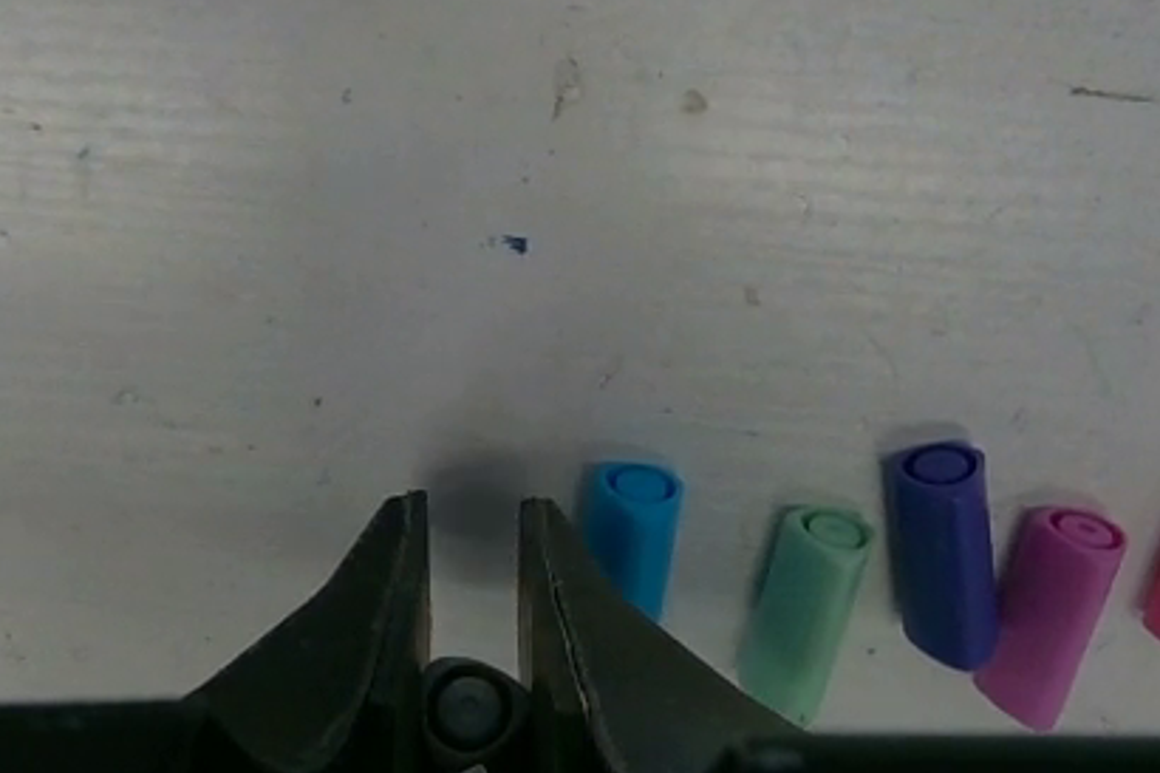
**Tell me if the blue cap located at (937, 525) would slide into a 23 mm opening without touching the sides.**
yes

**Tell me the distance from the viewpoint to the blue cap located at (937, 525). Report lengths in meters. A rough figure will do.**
0.15 m

